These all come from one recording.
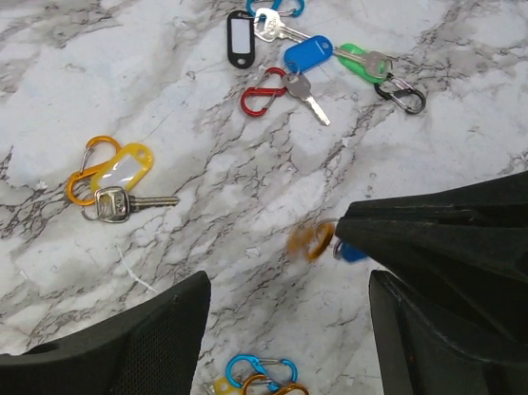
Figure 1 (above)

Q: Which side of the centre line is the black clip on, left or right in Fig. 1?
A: Right.
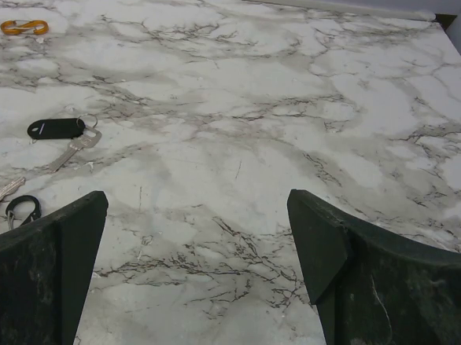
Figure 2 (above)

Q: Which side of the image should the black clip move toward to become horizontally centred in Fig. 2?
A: Right.
